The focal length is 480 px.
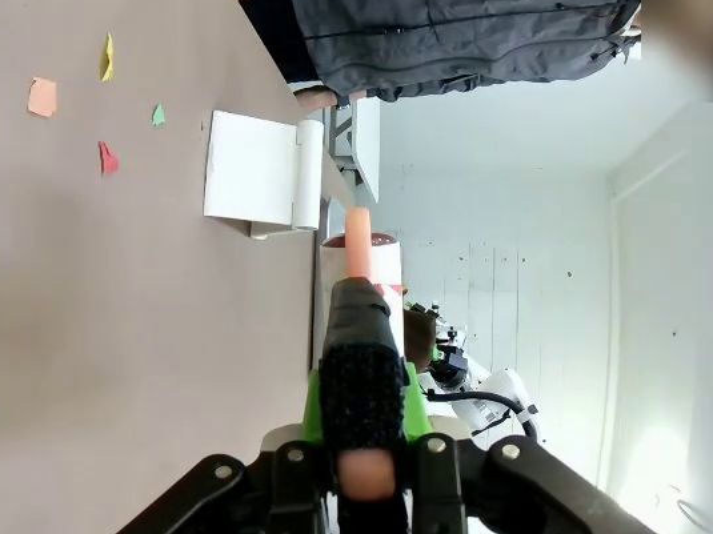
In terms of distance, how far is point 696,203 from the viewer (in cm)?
252.7

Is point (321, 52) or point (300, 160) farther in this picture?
point (321, 52)

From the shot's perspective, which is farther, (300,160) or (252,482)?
(300,160)

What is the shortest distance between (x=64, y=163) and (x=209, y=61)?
0.732 ft

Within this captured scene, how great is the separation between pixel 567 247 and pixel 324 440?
4655 mm

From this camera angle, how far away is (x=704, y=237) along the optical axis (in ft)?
7.921

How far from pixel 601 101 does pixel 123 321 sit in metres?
3.734

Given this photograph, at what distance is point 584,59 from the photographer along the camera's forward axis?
709 millimetres

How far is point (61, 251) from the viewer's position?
9.44 inches

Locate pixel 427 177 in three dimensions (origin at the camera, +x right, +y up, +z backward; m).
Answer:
(0.709, 0.893, -4.721)

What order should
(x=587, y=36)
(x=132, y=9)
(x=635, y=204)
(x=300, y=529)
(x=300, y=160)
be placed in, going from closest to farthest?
(x=300, y=529), (x=132, y=9), (x=300, y=160), (x=587, y=36), (x=635, y=204)

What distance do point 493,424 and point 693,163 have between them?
2.521 m

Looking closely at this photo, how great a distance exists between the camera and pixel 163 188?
0.352 meters

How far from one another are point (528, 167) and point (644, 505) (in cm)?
319.4

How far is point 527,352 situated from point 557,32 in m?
4.042

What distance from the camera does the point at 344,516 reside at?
102 mm

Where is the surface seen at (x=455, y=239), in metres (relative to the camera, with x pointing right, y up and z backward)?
(0.962, 0.274, -4.617)

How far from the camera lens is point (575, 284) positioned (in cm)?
423.6

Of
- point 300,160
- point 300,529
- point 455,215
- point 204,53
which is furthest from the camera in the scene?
point 455,215

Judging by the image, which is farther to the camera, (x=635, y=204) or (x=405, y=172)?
(x=405, y=172)

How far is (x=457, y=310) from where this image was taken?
4.530 meters

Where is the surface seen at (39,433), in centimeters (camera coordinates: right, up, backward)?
(-17.5, -9.2, -21.5)

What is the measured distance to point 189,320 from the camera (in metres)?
0.401
